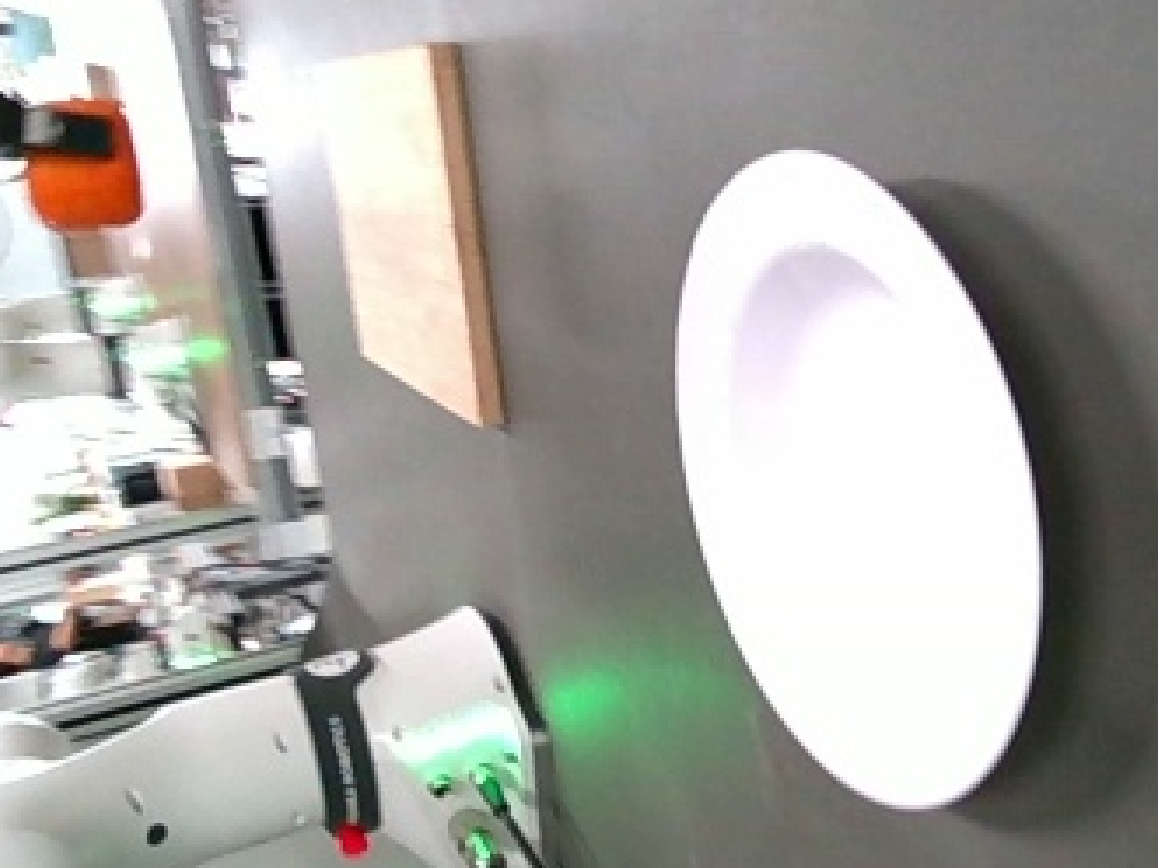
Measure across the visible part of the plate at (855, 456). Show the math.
Actual span: about 21.2 cm
Opposite edges: (786, 151), (932, 807)
Span in pixels = sqrt((932 - 786)^2 + (807 - 151)^2) = 672 px
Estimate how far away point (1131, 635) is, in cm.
38.1
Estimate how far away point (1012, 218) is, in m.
0.39
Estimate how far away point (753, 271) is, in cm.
47.4
